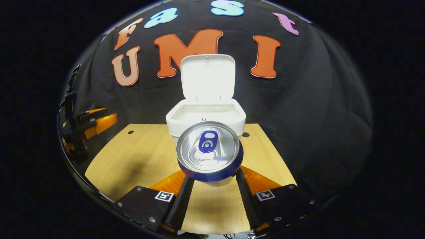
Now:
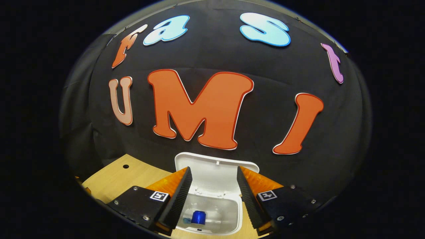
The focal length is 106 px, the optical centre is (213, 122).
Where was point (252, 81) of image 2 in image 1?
[221, 31]
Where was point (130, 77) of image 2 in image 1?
[137, 47]
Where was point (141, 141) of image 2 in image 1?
[146, 94]
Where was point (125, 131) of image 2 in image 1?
[129, 93]
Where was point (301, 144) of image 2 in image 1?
[274, 69]
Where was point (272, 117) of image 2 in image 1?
[240, 49]
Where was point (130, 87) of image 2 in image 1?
[138, 52]
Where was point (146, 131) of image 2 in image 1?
[150, 81]
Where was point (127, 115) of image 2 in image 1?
[132, 75]
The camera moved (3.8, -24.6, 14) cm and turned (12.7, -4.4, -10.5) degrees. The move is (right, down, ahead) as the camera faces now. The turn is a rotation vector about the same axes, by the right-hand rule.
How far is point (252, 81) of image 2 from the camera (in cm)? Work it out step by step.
Same point in image 1: (221, 31)
Lens distortion: too large to triangulate
Estimated depth ≈ 25.6 cm
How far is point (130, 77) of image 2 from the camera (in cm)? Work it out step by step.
Same point in image 1: (137, 47)
Lens distortion: too large to triangulate
Estimated depth ≈ 30.0 cm
